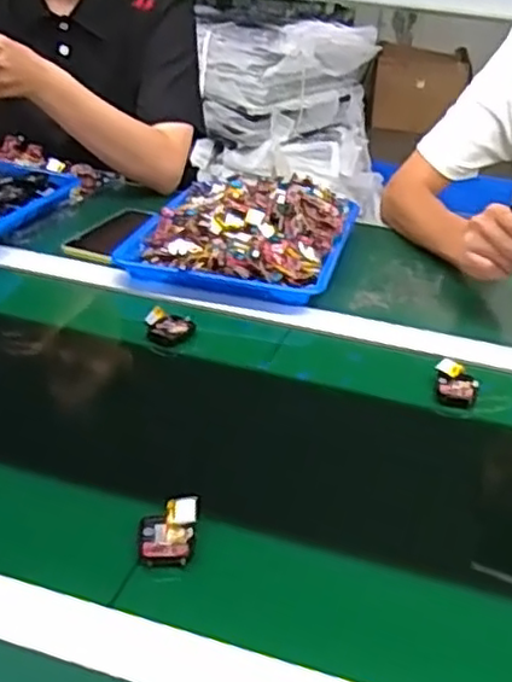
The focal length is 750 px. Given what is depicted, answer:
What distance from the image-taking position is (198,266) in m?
0.820

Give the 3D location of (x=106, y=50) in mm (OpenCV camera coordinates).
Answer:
(-216, -423, 1117)

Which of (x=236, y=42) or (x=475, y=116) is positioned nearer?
(x=475, y=116)

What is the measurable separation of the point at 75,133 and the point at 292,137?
2.406 feet

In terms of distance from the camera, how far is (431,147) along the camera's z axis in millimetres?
1019

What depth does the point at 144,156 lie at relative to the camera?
1.039 m

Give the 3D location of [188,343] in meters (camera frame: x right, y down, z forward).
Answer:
(-0.067, 0.003, 0.760)

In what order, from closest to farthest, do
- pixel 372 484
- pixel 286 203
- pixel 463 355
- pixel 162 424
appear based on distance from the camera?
1. pixel 463 355
2. pixel 286 203
3. pixel 372 484
4. pixel 162 424

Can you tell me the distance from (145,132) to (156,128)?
20 millimetres

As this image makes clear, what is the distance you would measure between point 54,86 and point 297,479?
0.665 m

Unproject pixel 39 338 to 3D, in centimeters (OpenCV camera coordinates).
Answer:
(-31.9, -0.3, 112.4)

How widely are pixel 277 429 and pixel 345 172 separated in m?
0.687

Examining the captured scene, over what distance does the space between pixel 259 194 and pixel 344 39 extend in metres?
0.744

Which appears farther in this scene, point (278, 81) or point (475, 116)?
point (278, 81)

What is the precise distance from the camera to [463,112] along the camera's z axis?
3.279 feet

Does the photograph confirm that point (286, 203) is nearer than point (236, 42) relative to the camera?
Yes

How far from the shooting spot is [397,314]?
2.707ft

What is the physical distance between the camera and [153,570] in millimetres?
500

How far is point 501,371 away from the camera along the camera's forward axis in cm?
75.7

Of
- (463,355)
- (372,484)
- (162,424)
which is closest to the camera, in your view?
(463,355)

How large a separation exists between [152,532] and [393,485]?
0.677m

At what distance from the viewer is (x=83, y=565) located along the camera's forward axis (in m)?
0.639

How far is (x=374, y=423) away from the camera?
3.748 feet
